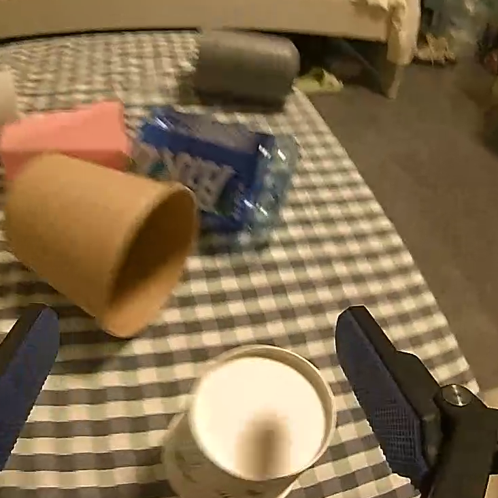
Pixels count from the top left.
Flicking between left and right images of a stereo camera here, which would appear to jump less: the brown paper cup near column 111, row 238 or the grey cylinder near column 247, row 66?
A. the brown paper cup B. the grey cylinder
B
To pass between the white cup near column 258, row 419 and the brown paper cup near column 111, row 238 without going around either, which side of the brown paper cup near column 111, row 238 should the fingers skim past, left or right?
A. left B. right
B
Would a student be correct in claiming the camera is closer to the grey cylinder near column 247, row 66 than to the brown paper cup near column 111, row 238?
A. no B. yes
A
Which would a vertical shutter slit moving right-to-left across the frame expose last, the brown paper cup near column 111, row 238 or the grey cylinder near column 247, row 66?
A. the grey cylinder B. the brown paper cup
B
